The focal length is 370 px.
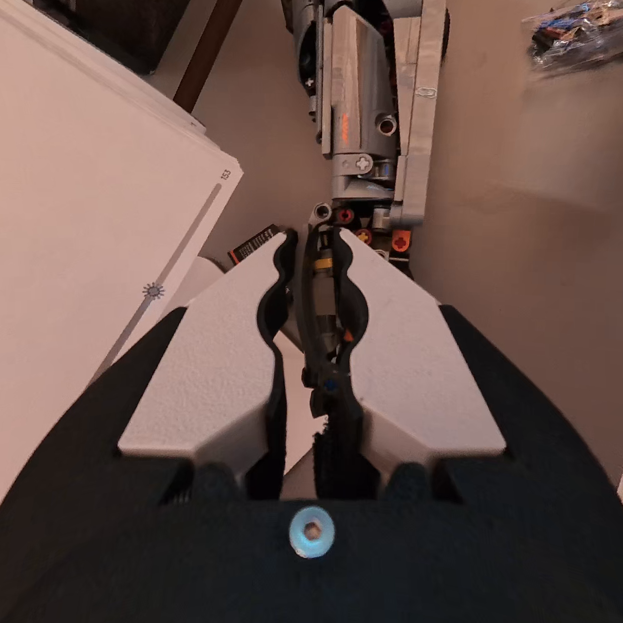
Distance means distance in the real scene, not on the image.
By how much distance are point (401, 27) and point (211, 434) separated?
0.455 ft

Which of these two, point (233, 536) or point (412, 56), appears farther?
point (412, 56)

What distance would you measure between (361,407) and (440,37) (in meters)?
0.123

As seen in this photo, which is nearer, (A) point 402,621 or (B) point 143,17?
(A) point 402,621

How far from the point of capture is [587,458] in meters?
0.064

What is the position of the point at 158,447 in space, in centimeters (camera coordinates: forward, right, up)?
(6.6, -2.6, -2.2)

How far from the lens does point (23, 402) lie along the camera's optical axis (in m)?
0.096

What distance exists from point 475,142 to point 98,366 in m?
0.236

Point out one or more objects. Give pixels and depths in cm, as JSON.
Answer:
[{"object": "grey-and-black brick car", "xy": [371, 76], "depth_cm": 12.4}, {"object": "worktop", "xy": [569, 260], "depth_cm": 21.9}]

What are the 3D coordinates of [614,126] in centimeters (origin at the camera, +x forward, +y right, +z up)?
(20.5, 17.7, 10.9)

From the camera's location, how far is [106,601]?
0.156 feet

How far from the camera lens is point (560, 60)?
0.204 meters

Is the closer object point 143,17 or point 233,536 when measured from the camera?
point 233,536

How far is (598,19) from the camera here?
18.9 centimetres

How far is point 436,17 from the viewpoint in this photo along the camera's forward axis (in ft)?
0.379

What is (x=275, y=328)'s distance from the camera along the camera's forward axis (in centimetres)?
10.8

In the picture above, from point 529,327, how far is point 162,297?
21.1 centimetres

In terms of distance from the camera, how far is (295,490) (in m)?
0.280
